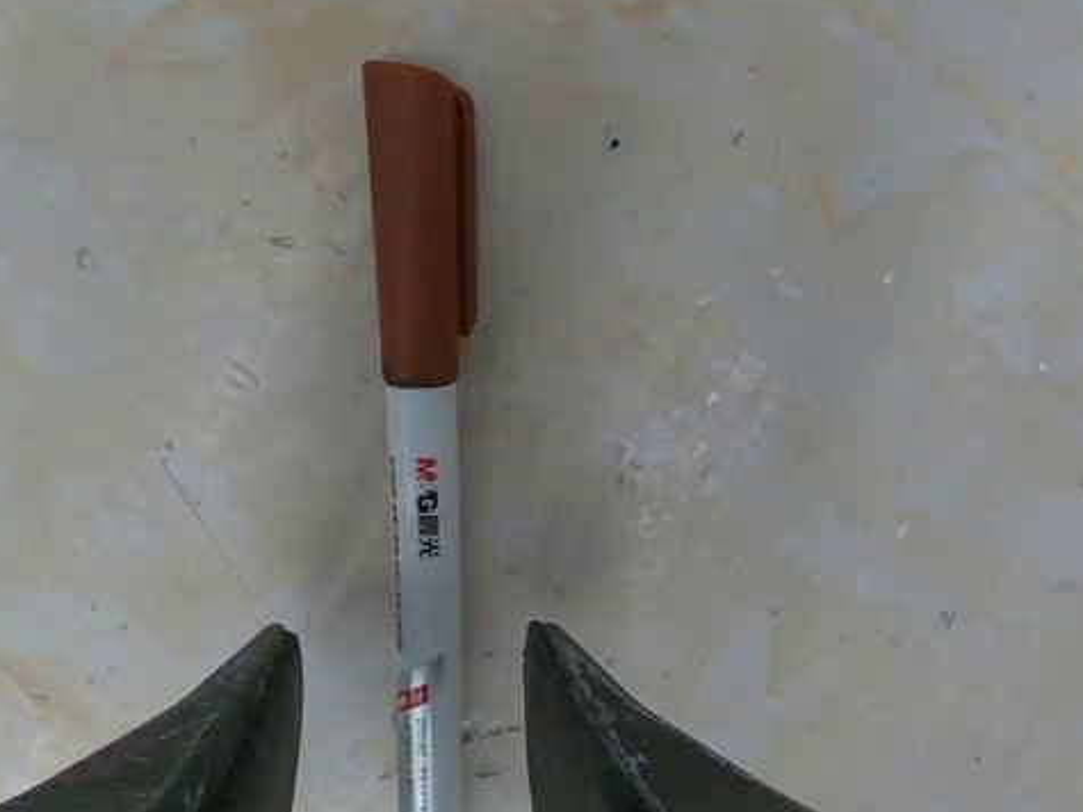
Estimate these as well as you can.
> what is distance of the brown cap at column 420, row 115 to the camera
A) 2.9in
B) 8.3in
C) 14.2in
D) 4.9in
D
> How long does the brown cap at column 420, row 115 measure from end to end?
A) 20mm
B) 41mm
B
